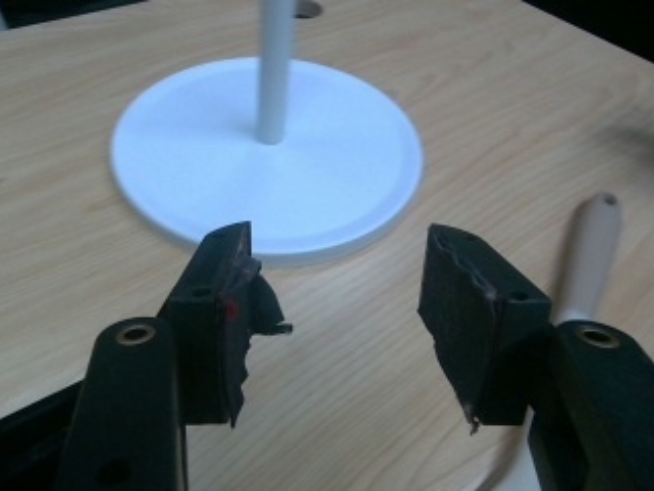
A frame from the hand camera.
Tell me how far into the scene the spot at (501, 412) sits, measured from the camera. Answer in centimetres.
8.3 cm
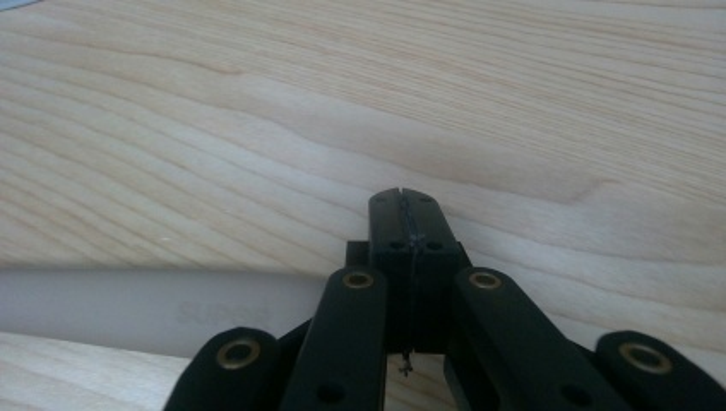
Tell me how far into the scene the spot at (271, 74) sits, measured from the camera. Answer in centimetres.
14.2 cm
